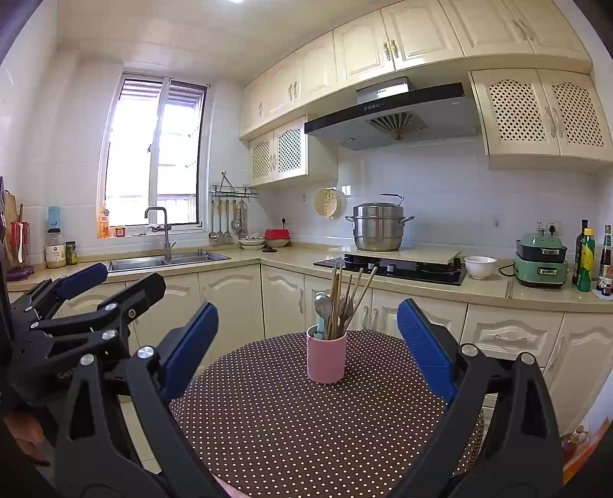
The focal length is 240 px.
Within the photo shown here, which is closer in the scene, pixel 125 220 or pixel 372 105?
pixel 372 105

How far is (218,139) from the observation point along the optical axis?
169.8cm

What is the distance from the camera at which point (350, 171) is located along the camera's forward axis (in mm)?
1555

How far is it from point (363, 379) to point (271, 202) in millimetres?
1817

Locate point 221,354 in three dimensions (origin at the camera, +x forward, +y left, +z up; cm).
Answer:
(128.1, 54.4, -74.5)

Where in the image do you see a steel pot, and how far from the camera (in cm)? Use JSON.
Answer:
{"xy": [378, 226], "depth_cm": 109.1}

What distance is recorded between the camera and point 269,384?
0.424 meters

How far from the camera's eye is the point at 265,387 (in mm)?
417

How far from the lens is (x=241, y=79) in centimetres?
165.2

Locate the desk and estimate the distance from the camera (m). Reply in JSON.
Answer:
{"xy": [325, 428], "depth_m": 0.300}

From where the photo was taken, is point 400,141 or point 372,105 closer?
point 372,105

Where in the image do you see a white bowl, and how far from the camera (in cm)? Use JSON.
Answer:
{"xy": [479, 266], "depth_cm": 71.6}

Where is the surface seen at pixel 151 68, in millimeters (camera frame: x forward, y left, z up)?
(1190, 1243, 1329)

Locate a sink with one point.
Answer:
[163,262]

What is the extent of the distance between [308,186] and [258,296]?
3.027 feet

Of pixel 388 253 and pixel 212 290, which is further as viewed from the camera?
pixel 212 290

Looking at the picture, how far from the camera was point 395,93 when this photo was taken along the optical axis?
90.3 cm

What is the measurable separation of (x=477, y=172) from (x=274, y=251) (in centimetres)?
142.2

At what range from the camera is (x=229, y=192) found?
1.804 m

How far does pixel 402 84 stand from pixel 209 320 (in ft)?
3.873

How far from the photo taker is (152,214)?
142.7 cm
